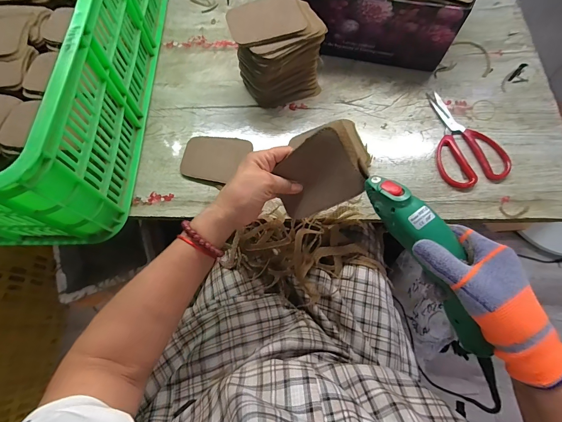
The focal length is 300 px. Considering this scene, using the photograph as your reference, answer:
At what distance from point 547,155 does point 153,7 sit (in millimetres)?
769

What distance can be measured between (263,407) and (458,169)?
46.3 cm

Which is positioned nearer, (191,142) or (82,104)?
(82,104)

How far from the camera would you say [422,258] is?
0.279m

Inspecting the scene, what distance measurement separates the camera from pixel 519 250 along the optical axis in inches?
39.34

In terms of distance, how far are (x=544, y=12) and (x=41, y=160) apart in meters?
1.209

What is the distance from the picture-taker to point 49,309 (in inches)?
32.94

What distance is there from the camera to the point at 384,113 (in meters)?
0.538

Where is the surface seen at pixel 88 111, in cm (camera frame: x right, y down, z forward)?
(-24.8, -12.7, 38.5)

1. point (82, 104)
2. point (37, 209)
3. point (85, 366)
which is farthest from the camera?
point (82, 104)

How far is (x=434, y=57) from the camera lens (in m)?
0.543

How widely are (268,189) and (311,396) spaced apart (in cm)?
20.9

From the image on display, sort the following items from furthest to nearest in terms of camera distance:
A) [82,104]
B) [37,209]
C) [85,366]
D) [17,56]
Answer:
[17,56] > [82,104] > [37,209] > [85,366]

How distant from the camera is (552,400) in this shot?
0.785 feet

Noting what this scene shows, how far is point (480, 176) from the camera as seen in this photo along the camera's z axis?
1.586ft

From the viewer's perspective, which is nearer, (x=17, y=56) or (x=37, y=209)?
(x=37, y=209)

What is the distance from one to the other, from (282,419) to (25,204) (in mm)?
334

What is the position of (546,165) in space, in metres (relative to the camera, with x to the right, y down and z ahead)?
(0.434, -0.074, 0.488)

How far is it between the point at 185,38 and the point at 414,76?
0.470 meters

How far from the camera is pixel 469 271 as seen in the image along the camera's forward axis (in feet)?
0.864

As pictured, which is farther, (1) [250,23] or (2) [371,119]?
(2) [371,119]

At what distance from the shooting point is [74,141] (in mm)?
360

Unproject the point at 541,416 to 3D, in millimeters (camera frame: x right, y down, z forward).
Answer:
(220, 173, 251)
